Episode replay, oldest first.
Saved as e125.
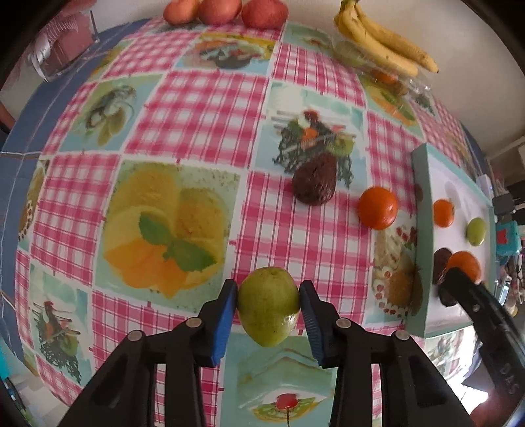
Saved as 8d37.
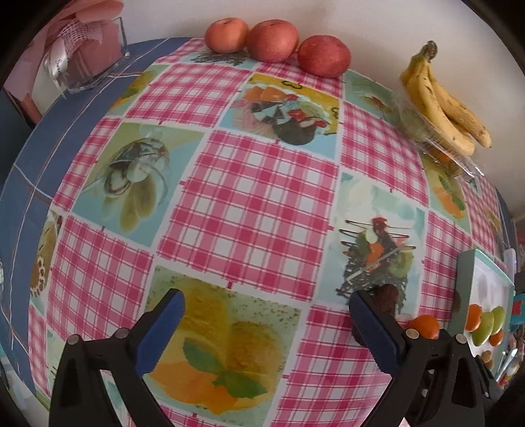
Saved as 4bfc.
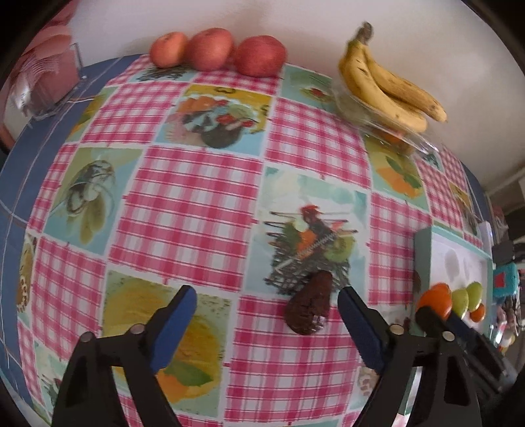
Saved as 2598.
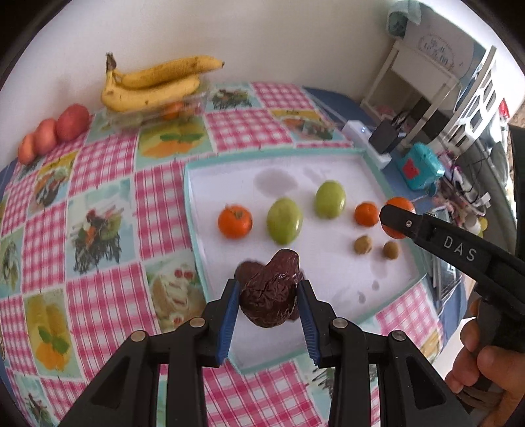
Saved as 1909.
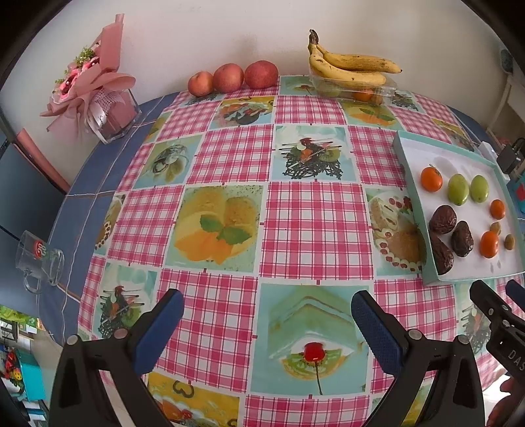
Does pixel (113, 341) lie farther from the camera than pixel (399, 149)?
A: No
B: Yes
A
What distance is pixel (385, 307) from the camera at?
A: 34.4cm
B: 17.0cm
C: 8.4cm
B
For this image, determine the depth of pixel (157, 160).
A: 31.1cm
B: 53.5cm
A
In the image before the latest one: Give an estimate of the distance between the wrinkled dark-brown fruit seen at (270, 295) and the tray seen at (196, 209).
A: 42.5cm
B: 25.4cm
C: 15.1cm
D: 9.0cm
C
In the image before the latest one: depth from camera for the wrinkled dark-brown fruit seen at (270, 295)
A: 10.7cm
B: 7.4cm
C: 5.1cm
A
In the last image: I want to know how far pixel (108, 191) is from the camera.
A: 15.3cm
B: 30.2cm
B
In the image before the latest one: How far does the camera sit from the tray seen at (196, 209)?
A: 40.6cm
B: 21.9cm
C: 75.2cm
B
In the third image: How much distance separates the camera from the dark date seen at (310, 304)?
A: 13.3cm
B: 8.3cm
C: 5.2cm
A
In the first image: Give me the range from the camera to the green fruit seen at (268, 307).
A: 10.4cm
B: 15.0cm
A
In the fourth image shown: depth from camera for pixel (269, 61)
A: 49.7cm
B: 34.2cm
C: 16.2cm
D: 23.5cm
B
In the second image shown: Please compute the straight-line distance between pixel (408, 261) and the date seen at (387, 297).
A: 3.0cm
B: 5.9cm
B
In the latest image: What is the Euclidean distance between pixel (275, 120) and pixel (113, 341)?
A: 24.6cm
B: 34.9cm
B
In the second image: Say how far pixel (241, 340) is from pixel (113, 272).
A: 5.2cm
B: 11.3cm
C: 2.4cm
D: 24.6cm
B
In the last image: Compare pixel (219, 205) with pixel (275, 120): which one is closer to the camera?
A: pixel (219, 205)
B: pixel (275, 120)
A
